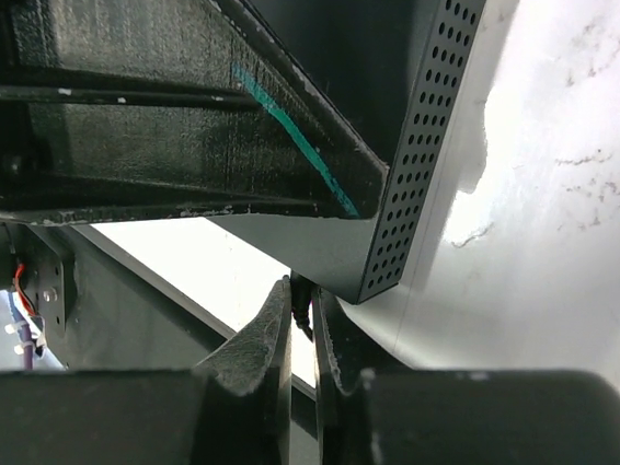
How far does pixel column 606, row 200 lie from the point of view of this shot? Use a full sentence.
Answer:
From the lens, pixel column 606, row 200 is about 3.8 inches away.
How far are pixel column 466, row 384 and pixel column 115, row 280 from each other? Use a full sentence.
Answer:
The 3D distance between pixel column 466, row 384 and pixel column 115, row 280 comes to 10.4 inches.
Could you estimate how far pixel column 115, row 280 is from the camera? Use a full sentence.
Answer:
Seen from the camera, pixel column 115, row 280 lies at a depth of 10.3 inches.
